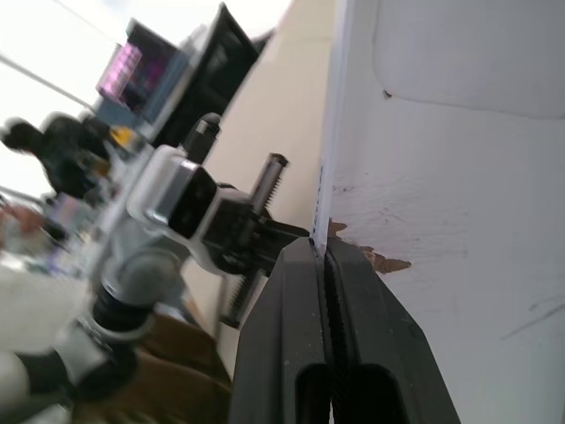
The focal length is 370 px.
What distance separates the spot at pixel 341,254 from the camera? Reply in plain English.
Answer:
Looks like 81mm.
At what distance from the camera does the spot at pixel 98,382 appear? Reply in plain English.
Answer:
Looks like 332mm.
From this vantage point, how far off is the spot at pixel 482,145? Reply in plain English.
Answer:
Estimated at 118mm.
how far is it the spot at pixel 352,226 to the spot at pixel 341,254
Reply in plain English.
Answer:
About 31mm.
